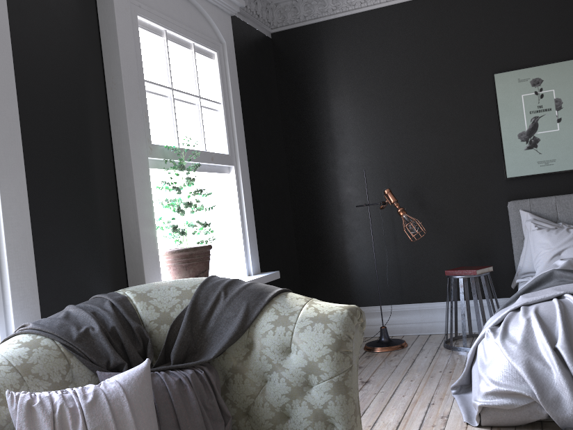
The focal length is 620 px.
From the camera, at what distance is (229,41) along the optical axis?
18.5ft

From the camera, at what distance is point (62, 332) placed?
2538 mm

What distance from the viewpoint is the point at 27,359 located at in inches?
92.9

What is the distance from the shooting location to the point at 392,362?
217 inches

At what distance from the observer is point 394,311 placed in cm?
664

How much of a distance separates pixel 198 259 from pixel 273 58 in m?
3.50

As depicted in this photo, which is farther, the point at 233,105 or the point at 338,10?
the point at 338,10

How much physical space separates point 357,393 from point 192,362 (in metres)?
0.73

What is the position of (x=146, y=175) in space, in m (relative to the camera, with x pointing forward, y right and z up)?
(4.11, -0.93, 0.26)

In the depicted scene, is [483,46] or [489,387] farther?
[483,46]

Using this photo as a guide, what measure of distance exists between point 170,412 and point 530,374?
2103 millimetres

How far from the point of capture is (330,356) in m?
2.63

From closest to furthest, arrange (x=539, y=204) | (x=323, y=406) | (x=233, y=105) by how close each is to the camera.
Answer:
(x=323, y=406), (x=233, y=105), (x=539, y=204)

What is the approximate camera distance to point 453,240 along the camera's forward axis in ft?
21.1

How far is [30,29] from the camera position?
3.44 meters

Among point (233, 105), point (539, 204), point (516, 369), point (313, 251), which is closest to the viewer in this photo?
point (516, 369)

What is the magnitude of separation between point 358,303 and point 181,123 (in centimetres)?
311

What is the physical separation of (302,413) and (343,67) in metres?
4.85

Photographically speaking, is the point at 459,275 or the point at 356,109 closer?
the point at 459,275

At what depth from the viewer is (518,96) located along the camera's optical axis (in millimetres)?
6108

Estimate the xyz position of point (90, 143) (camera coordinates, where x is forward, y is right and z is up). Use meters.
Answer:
(3.82, -1.22, 0.44)

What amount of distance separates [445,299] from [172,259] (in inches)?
131

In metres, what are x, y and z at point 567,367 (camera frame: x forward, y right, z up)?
(3.41, 1.55, -0.84)
